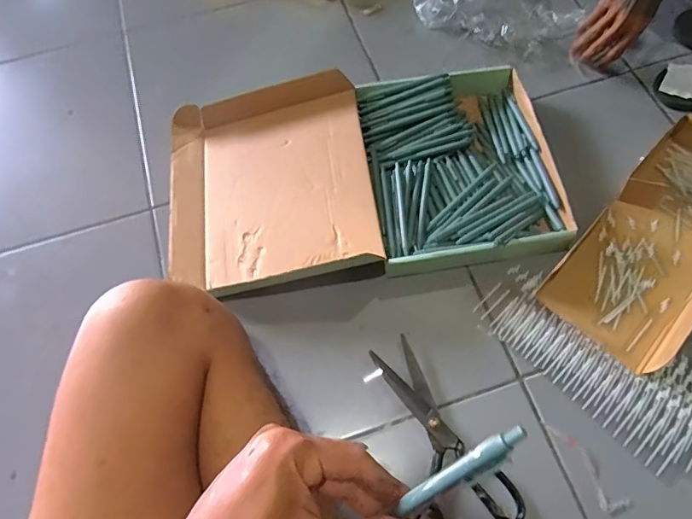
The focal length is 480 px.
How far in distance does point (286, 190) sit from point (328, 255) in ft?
0.404

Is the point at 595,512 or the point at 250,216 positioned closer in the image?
the point at 595,512

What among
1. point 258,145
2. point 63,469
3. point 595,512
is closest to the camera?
point 63,469

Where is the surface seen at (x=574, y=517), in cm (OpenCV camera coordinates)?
(24.9, 28.1, 51.4)

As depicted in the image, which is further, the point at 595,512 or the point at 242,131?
the point at 242,131

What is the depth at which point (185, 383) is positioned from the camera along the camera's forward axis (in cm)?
42.5

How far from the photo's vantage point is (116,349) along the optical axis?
40.6 centimetres

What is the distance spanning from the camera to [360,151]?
2.261 feet

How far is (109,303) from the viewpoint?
1.392 ft

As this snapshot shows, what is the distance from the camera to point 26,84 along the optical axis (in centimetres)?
79.5

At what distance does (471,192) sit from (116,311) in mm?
467

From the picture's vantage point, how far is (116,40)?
882 mm

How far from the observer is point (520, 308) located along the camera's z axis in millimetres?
623

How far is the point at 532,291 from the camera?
631mm

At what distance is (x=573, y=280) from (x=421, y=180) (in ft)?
0.804

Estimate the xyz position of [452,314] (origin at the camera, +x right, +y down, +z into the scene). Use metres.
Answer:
(0.141, 0.072, 0.628)

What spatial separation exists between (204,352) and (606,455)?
45.9 cm

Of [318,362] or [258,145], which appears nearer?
[318,362]

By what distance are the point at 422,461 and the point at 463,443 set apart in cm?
5.2

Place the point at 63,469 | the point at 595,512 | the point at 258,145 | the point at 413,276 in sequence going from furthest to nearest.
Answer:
the point at 258,145 > the point at 413,276 > the point at 595,512 > the point at 63,469

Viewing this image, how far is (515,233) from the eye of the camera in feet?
2.036

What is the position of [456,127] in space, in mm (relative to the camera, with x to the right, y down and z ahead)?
(163, -195, 707)

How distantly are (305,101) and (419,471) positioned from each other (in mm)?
539
